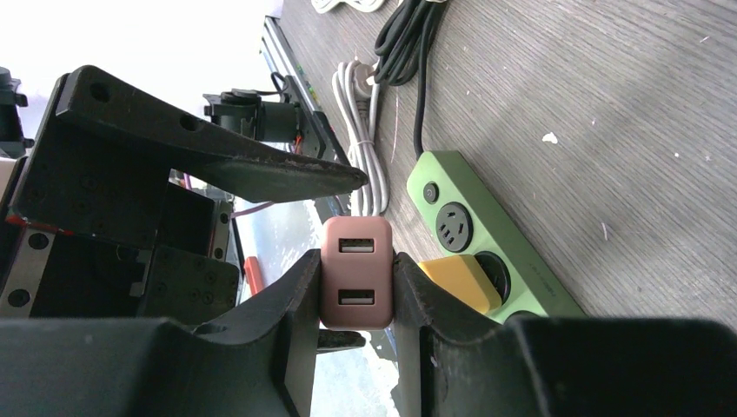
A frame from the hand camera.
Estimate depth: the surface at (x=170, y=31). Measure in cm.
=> about 71.7 cm
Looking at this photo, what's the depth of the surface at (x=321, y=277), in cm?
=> about 12.9 cm
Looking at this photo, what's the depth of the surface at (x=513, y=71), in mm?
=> about 254 mm
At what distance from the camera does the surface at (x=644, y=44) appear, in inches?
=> about 7.3 in
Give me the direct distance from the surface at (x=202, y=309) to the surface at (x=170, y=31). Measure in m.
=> about 0.730 m
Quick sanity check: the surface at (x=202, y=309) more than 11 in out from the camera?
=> no
